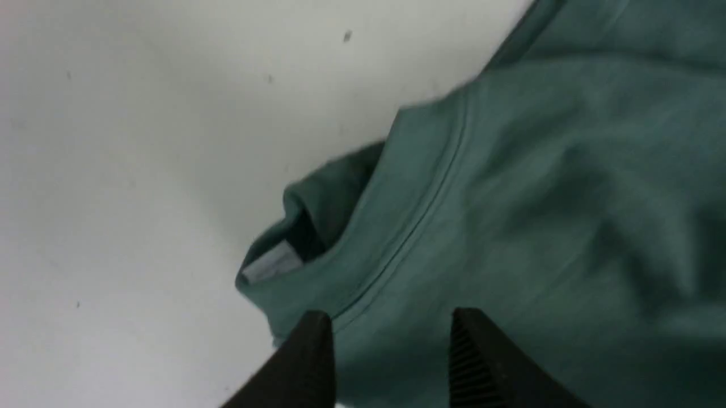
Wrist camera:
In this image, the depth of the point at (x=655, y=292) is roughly 20 centimetres.
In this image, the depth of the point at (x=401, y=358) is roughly 22 centimetres.
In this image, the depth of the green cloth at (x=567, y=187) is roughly 21 centimetres.
